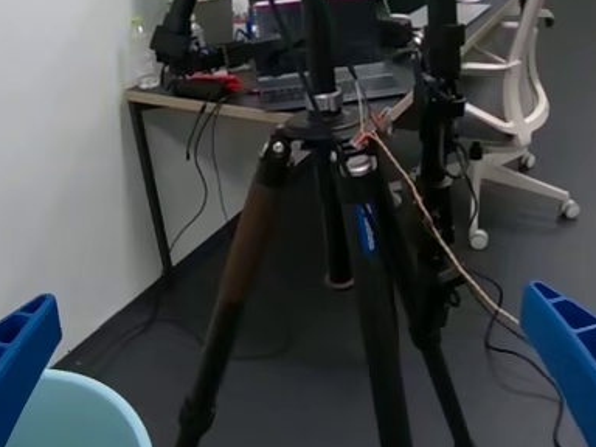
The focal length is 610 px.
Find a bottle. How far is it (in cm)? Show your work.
Location: (145, 72)
Edge pixels: (136, 17), (146, 89)
Apparent size = sqrt((146 - 136)**2 + (89 - 17)**2) = 73 px
True size ~ 21.1 cm
Distance = focal length * true size / apparent size = 610 * 21.1 / 73 = 176.3 cm
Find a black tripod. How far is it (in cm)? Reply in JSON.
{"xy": [362, 227], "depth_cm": 69.1}
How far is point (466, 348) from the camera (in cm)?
167.5
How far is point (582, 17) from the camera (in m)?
4.576
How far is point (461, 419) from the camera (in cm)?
116.5
